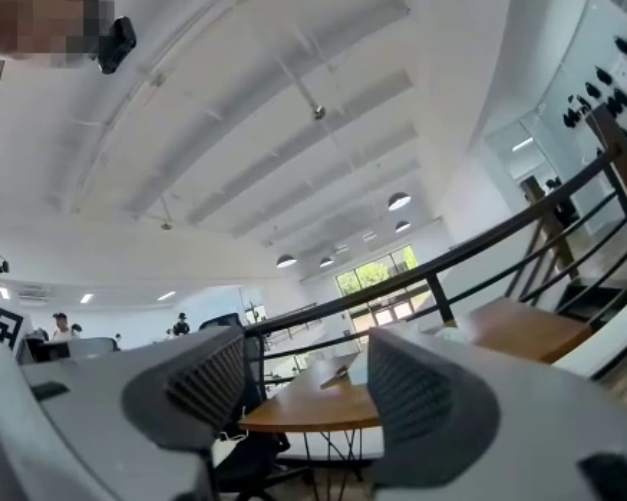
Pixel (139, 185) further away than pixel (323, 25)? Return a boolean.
True

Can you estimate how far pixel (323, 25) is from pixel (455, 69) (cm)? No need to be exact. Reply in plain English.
Measured in 3D, the distance from pixel (455, 69) to pixel (323, 25) is 167 centimetres.

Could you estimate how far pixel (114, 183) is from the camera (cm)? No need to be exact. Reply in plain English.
From the viewpoint of this photo, pixel (114, 183) is 264 centimetres away.

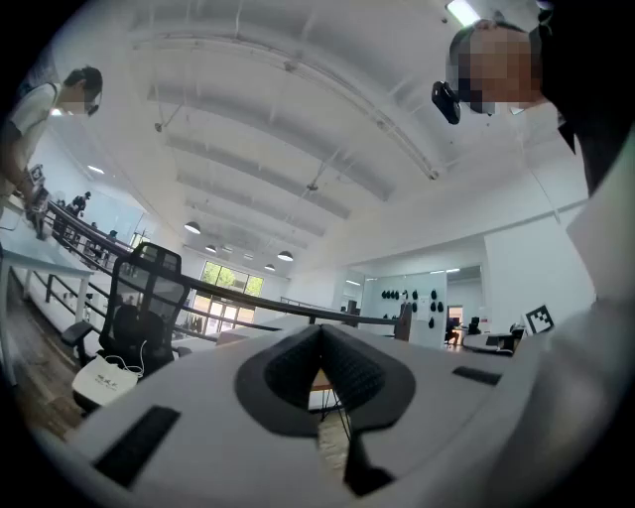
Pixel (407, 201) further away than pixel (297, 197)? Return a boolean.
False

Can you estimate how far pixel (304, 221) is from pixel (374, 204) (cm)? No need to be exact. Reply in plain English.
Measured in 3D, the distance from pixel (374, 204) to pixel (304, 221) is 261 centimetres.

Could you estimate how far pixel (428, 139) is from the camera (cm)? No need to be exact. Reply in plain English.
From the viewpoint of this photo, pixel (428, 139) is 158 centimetres away.

